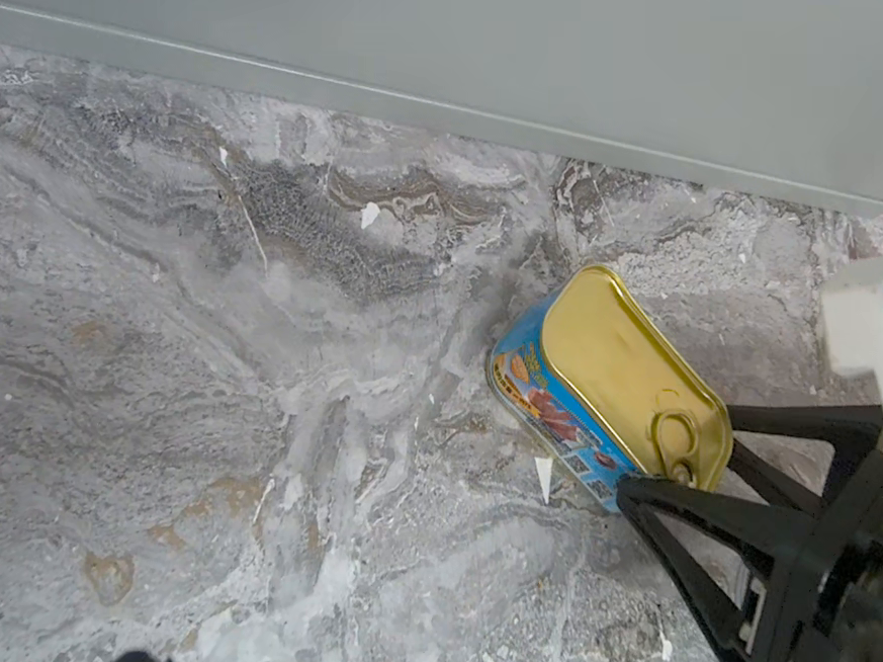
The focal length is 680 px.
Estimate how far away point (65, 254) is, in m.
0.23
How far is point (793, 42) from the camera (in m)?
0.29
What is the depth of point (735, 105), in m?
0.34
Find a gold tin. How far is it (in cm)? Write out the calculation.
Pixel: (614, 365)
Opposite edges: (555, 455), (676, 352)
Apparent size = √((676 - 555)² + (455 - 352)²) = 159 px
True size ≈ 6.6 cm
Distance from the camera = focal length · true size / apparent size = 680 · 6.6 / 159 = 28.2 cm
